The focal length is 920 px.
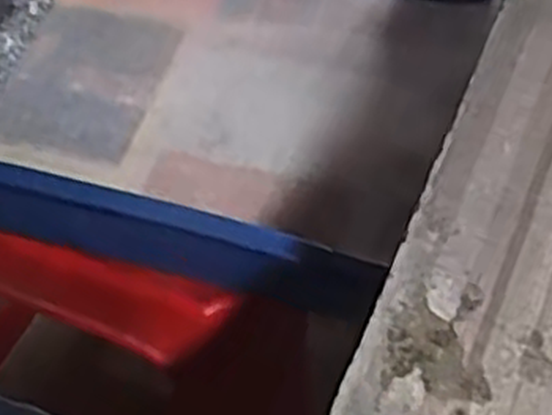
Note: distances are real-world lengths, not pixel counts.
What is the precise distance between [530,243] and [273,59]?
12.27 inches

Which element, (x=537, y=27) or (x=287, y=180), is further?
(x=287, y=180)

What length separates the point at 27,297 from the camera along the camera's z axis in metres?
0.576

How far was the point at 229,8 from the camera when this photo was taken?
634mm

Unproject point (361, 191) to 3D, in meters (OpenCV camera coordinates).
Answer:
(0.049, -0.009, 0.531)

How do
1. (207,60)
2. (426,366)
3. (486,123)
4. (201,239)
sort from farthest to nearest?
(207,60) > (201,239) > (486,123) > (426,366)

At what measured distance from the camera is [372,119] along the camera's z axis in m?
0.572

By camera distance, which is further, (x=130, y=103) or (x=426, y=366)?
(x=130, y=103)

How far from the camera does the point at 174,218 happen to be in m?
0.460

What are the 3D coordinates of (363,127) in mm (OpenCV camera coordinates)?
(53, -49, 570)

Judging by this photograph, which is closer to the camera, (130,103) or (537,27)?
(537,27)

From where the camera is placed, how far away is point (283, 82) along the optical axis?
0.595 meters

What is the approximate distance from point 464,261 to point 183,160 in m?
0.267

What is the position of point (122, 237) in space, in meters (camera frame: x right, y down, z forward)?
(-0.083, 0.016, 0.493)

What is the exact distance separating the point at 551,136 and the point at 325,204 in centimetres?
18.5

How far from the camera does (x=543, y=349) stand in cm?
30.5

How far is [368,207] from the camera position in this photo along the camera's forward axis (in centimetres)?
51.9

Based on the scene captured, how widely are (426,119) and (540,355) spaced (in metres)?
0.281

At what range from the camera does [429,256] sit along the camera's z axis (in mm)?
327

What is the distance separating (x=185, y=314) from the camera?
52.4 centimetres

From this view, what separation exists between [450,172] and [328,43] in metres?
0.286

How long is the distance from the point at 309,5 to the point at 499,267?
1.145ft

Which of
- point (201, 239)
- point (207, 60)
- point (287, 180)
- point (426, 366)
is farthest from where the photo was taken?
point (207, 60)
